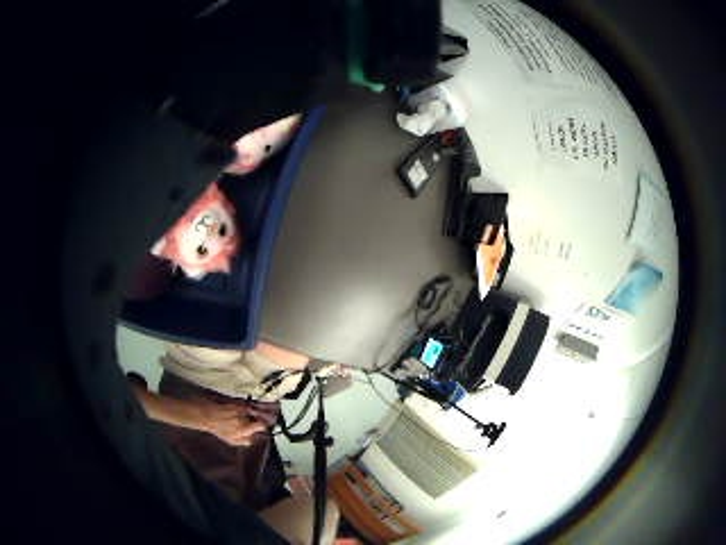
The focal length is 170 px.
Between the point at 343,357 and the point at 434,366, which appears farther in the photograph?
the point at 434,366

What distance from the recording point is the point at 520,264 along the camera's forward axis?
71.8cm

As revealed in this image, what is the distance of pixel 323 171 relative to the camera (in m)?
0.278

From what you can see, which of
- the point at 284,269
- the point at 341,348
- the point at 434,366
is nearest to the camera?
the point at 284,269

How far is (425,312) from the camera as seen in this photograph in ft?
1.900

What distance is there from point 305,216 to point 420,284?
0.394m

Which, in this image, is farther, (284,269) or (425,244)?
(425,244)

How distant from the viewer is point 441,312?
0.646 metres

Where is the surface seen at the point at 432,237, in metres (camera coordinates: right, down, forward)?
(0.194, -0.078, 0.501)

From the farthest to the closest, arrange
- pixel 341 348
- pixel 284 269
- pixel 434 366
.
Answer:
1. pixel 434 366
2. pixel 341 348
3. pixel 284 269

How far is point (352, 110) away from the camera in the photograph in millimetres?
271

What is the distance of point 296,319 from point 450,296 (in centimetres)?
59.4

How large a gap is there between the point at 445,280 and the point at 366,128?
512 millimetres

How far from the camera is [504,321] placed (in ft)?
2.952

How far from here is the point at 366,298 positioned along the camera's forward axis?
41.0 cm

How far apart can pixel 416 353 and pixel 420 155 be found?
65.5 cm

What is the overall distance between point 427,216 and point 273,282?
1.390ft

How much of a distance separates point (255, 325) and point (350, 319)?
24.6 centimetres

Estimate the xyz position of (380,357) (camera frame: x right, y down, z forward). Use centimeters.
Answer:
(3.6, 30.1, 50.0)

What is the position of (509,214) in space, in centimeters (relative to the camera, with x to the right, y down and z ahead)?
(57.7, -19.8, 55.9)

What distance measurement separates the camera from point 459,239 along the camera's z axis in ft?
1.942

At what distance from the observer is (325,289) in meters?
0.341

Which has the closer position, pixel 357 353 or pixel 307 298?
pixel 307 298
